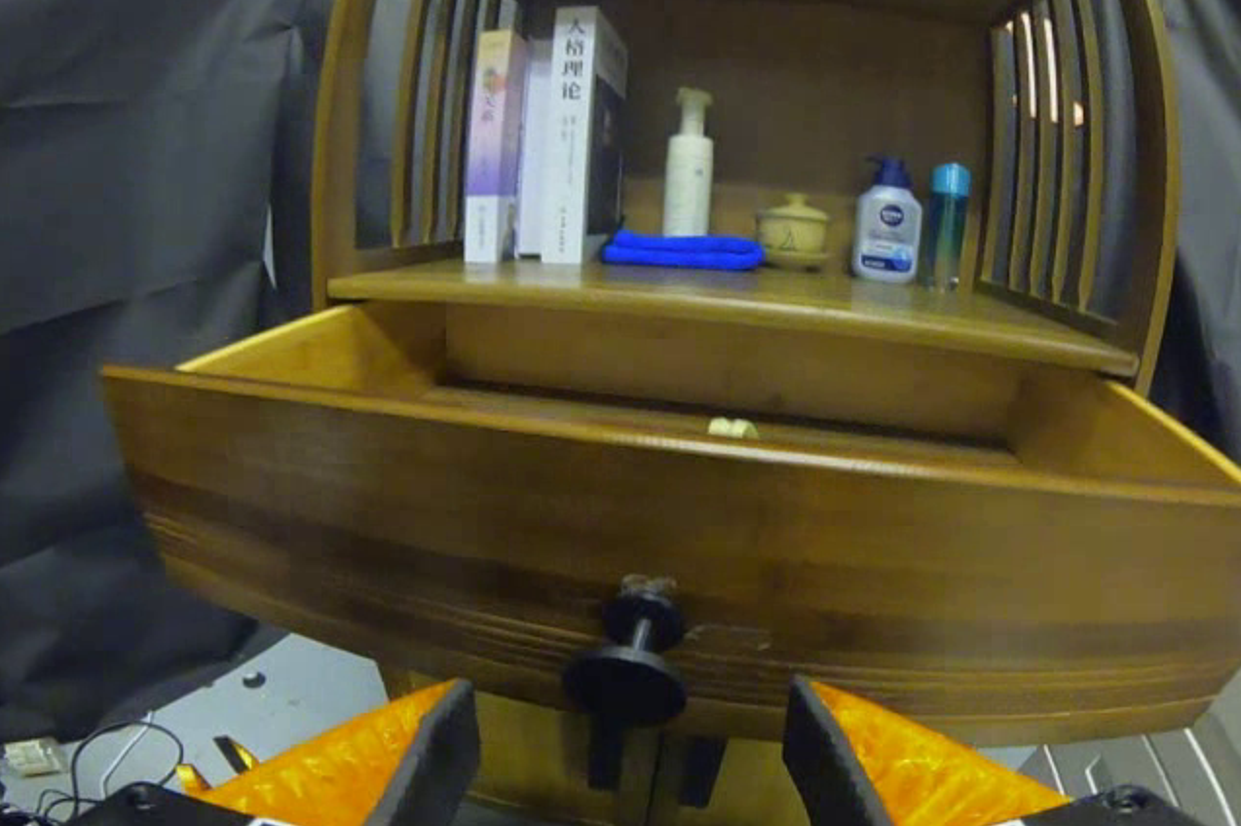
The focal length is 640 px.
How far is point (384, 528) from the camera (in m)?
0.199
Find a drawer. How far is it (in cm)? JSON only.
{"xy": [871, 569], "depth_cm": 17.0}
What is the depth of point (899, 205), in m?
0.526
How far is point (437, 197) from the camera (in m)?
0.506
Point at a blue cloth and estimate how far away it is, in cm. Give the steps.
Location: (706, 254)
Edge pixels: (607, 246), (762, 255)
Size in the image = sqrt((762 - 607)^2 + (255 - 246)^2) = 155 px
Physical size: about 13.2 cm
Depth = focal length * physical size / size in the image = 640 * 13.2 / 155 = 54.5 cm
